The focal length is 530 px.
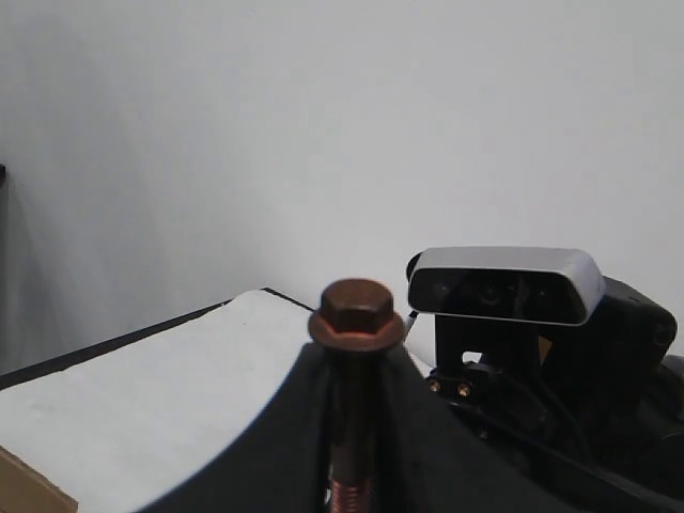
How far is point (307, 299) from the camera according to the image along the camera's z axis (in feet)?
2.866

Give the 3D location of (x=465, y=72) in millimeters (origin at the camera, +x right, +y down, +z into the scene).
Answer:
(160, -210, 690)

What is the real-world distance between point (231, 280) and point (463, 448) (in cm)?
90.2

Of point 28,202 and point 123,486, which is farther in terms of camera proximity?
point 28,202

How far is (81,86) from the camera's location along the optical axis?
1056 mm

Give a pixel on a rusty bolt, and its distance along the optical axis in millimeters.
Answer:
(355, 319), 106 millimeters

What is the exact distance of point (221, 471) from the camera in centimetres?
6.9

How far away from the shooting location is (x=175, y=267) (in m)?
1.013

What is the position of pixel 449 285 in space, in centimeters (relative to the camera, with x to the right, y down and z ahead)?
(4.4, 2.2, 21.8)

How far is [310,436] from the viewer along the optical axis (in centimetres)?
8.0

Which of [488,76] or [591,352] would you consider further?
[488,76]

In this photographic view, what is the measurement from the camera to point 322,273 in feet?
2.792

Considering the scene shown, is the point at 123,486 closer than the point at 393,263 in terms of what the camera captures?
Yes

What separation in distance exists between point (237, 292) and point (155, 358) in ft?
1.054

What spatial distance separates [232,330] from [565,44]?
56.3 centimetres

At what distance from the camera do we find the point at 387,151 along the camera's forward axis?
2.491 feet

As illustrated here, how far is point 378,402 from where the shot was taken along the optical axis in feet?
0.346

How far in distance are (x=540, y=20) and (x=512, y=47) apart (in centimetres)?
4.1
